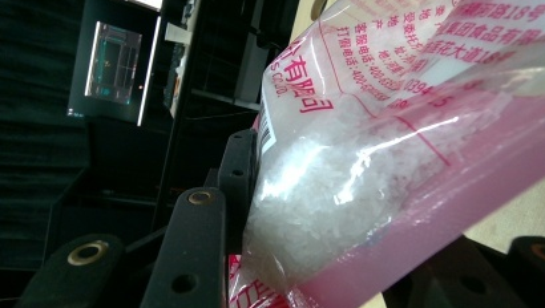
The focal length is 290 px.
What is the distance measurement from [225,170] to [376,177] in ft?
0.154

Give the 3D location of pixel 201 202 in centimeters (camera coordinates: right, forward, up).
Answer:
(-1.9, 7.8, -1.3)

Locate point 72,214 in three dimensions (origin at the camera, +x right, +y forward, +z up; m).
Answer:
(-1.033, 1.472, -0.312)

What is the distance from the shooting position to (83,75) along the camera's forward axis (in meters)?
1.505

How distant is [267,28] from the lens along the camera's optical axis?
119.9 centimetres

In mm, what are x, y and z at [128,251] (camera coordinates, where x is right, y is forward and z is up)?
(-33, 66, -23)

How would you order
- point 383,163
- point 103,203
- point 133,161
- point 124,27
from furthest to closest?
1. point 133,161
2. point 103,203
3. point 124,27
4. point 383,163

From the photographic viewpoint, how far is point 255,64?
1.632m

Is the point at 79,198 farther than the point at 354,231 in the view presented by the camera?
Yes

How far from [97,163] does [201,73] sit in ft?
2.860

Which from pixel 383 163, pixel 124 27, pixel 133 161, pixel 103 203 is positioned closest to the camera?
pixel 383 163

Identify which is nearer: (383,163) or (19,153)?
(383,163)

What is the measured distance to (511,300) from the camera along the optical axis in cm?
4.9

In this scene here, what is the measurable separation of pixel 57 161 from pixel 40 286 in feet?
7.551

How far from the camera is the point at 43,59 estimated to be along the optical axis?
173.7cm

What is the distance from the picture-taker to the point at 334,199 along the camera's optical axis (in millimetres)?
70

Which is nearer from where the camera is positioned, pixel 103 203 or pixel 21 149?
pixel 103 203

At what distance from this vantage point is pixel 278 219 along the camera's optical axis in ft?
0.249

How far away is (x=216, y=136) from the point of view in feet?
5.995

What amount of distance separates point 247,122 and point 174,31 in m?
0.728

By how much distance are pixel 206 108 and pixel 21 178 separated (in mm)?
1310

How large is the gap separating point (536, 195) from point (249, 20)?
121.1 cm

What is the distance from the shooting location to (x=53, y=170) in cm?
189.8
